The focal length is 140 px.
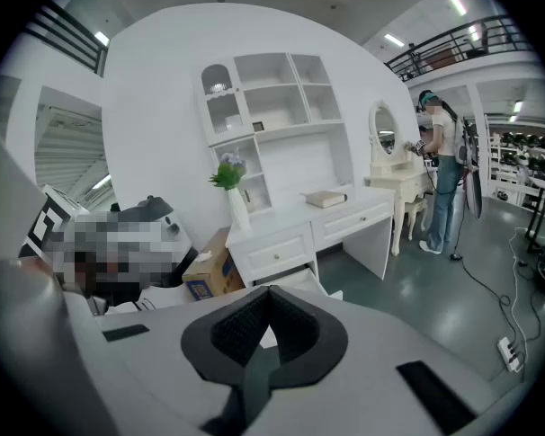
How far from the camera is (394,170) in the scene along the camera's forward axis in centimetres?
114.6

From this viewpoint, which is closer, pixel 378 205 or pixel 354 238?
pixel 378 205

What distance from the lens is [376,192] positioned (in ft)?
2.312

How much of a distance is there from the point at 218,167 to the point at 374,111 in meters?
1.733

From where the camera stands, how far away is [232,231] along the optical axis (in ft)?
2.295

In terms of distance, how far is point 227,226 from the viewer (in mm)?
1100

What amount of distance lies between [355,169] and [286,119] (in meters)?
0.837

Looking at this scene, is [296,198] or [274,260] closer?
[274,260]

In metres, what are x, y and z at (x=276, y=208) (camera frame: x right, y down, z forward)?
(0.027, -0.066, 0.904)

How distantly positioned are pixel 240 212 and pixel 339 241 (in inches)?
46.82

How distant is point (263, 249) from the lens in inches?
23.76

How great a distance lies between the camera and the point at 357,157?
1.183 m

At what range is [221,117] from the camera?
0.692m

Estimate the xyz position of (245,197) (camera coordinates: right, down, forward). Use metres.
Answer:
(-0.182, -0.137, 0.881)

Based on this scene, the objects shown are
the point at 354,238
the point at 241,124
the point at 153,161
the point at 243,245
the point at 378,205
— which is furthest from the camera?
the point at 354,238

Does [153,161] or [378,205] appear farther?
[153,161]

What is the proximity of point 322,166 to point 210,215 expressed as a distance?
1.059 m

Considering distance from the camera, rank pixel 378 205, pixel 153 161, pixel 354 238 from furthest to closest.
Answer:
pixel 354 238
pixel 153 161
pixel 378 205

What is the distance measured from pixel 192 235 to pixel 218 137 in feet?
2.703

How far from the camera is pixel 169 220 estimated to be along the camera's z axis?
73.3cm

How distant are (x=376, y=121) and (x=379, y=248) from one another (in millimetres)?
1421

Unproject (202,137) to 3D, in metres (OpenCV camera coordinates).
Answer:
(-0.544, -0.624, 0.901)

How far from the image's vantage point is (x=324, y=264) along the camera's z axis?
129.2cm
